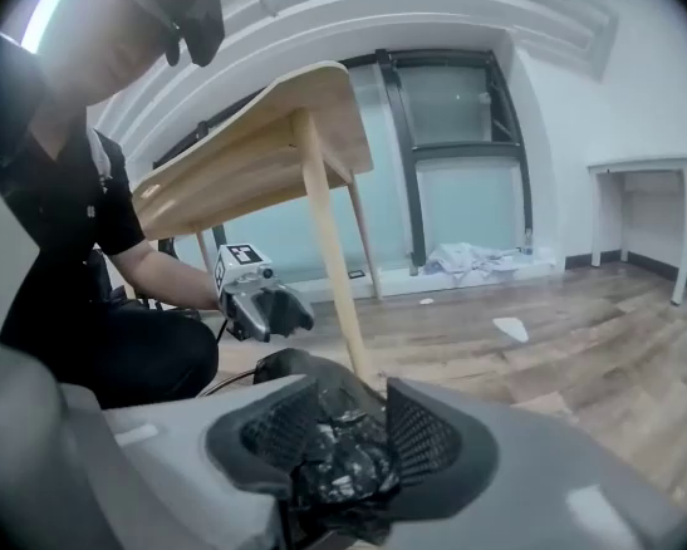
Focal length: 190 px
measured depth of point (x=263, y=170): 0.622 m
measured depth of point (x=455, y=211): 1.244 m
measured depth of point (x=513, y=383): 0.355 m
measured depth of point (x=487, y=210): 1.182 m
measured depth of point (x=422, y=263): 1.321 m
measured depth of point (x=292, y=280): 1.669 m
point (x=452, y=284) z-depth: 1.049 m
